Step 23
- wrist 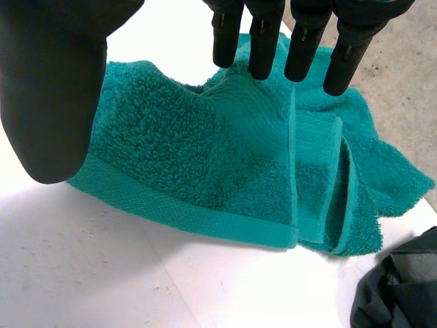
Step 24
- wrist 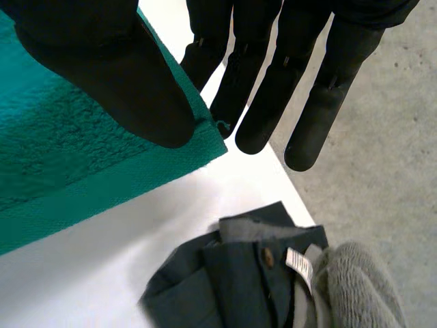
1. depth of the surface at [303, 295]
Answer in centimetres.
approximately 22.6cm
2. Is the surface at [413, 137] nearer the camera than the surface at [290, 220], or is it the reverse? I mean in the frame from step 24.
the surface at [290, 220]
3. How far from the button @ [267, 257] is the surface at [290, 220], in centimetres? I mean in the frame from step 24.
approximately 13.2cm
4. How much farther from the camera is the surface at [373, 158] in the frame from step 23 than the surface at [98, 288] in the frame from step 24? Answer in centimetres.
10.7cm
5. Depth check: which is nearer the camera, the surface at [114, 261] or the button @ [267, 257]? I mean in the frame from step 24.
the surface at [114, 261]
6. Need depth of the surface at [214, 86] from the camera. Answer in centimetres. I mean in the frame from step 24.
approximately 48.6cm
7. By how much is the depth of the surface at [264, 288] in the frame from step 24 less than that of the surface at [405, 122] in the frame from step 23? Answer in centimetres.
30.3cm
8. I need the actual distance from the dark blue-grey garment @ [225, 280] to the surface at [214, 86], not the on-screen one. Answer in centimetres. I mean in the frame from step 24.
approximately 35.9cm
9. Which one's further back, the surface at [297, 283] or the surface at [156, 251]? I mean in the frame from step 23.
the surface at [297, 283]
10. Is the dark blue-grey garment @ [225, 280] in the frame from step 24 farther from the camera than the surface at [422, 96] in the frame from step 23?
no
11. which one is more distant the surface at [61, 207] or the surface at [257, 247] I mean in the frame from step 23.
the surface at [257, 247]
